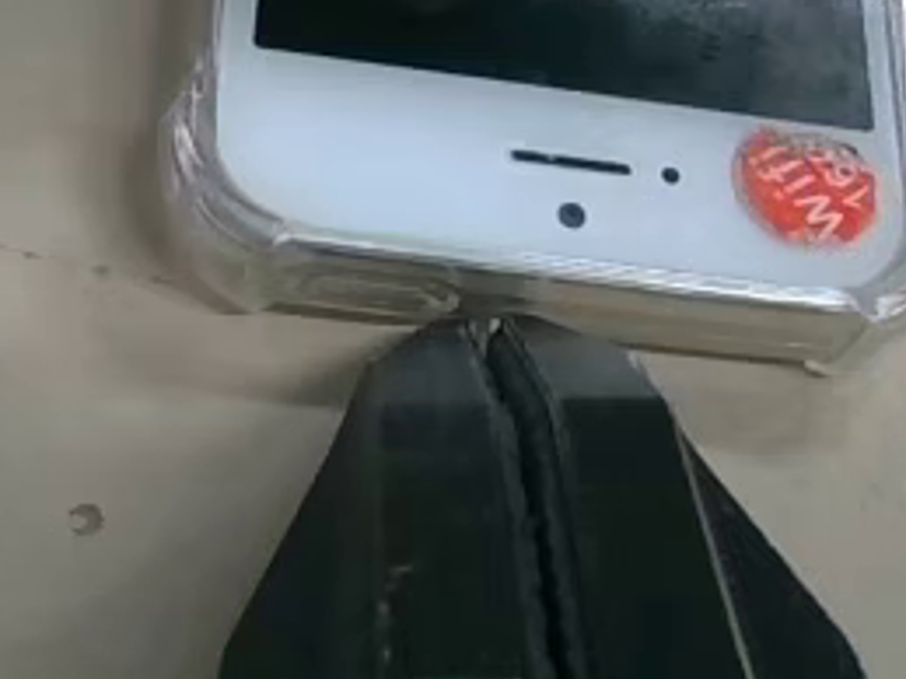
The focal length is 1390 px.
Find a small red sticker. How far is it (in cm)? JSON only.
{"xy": [813, 187], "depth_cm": 10.7}
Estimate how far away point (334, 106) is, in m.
0.104
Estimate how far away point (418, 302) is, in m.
0.103
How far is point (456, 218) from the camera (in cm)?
10.1
